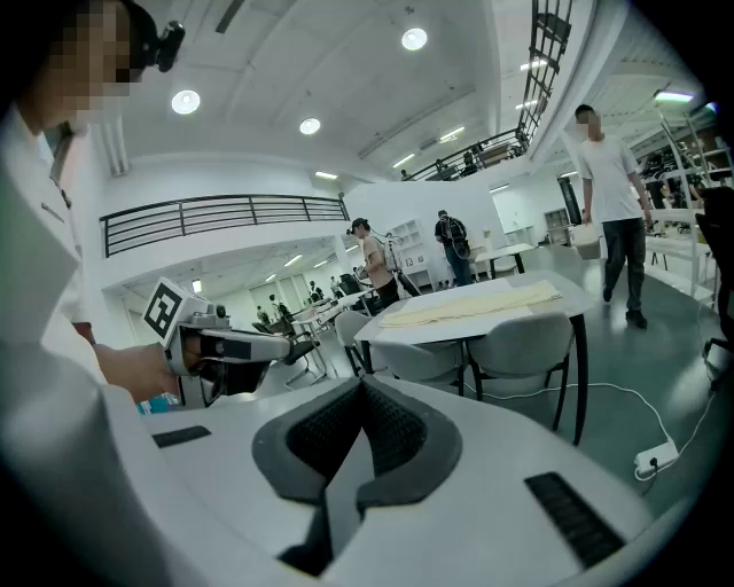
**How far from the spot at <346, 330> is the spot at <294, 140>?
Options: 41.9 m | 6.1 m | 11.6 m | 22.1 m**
6.1 m

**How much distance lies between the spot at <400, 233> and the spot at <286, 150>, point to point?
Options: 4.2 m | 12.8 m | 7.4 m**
4.2 m

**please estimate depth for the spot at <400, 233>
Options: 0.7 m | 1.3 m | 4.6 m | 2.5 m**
4.6 m

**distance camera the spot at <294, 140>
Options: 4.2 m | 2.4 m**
4.2 m

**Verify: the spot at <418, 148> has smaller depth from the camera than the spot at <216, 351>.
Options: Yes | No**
No

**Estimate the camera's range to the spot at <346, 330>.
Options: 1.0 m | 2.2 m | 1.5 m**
1.5 m

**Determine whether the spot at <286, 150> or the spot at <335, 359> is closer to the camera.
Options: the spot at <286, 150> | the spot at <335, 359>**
the spot at <335, 359>

